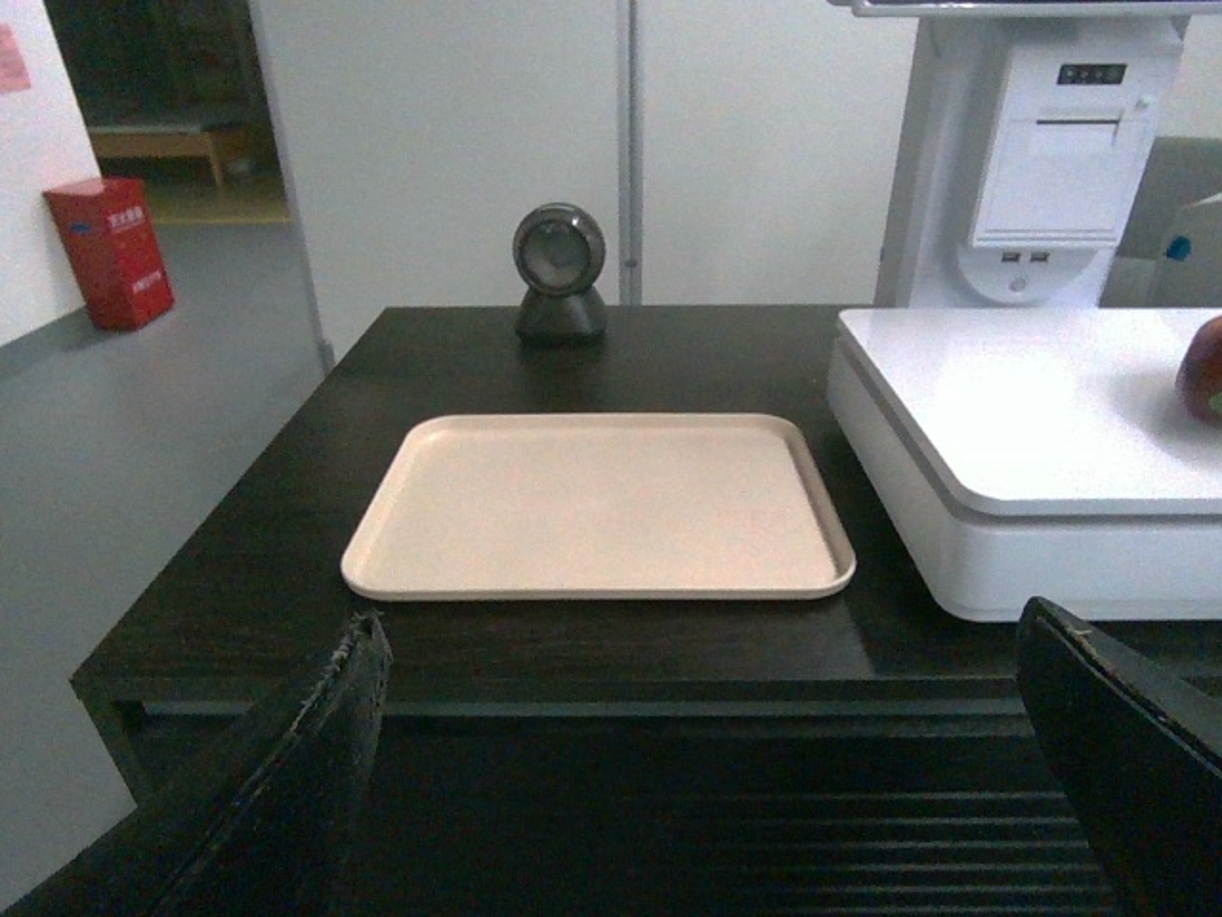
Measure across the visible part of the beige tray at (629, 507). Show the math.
True size ≈ 30.7 cm
Opposite edges: (369, 507), (833, 507)
Apparent size = 833 - 369 = 464 px
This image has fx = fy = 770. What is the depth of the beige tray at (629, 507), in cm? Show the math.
Depth = focal length × true size / apparent size = 770 × 30.7 / 464 = 50.9 cm
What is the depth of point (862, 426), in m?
0.533
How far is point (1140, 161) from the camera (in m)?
0.592
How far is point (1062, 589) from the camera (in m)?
0.383
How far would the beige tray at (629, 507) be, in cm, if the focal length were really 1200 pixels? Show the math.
Depth = focal length × true size / apparent size = 1200 × 30.7 / 464 = 79.4 cm
